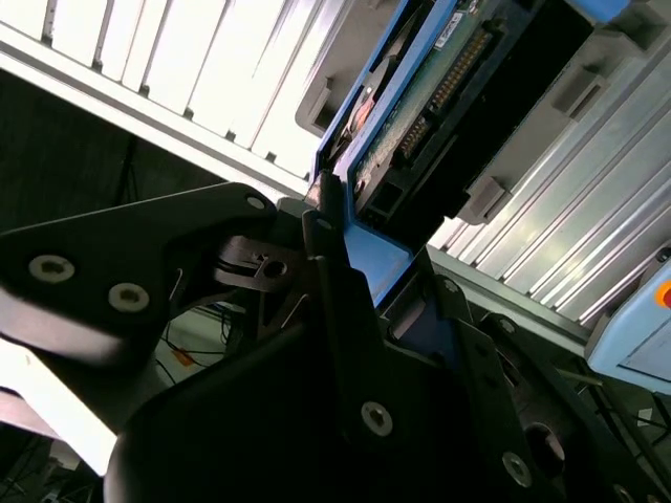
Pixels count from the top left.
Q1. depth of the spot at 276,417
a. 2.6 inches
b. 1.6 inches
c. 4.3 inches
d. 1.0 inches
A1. a

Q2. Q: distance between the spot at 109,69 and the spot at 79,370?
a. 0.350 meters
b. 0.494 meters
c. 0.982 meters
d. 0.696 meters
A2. a

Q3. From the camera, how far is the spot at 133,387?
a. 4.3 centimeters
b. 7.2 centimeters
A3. b

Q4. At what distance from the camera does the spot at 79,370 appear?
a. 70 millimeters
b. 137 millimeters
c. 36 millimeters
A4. a

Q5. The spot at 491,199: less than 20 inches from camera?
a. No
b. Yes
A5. b

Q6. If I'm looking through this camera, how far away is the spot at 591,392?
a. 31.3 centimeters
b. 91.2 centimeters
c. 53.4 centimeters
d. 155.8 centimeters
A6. d

